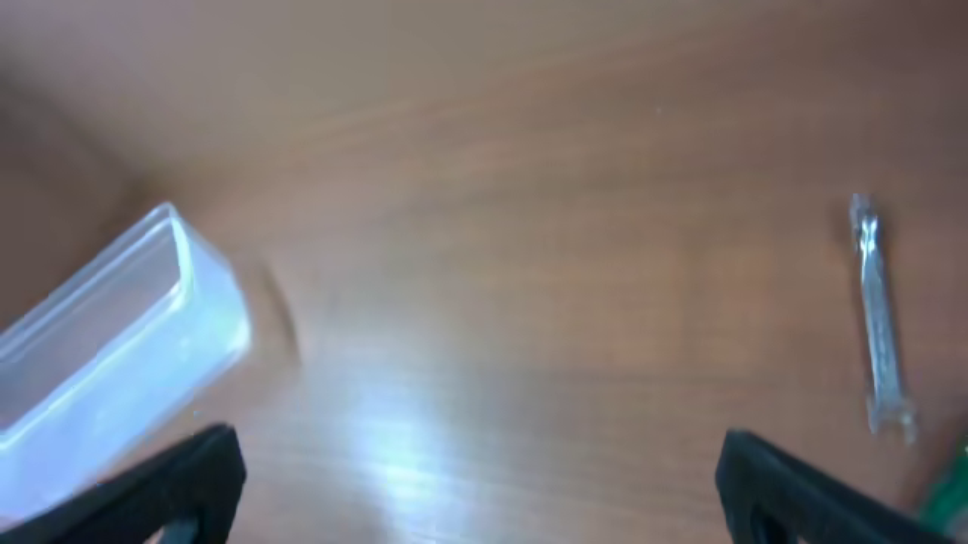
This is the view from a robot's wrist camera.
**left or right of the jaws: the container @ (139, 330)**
left

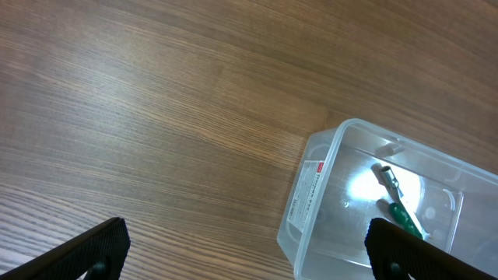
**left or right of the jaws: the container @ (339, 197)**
right

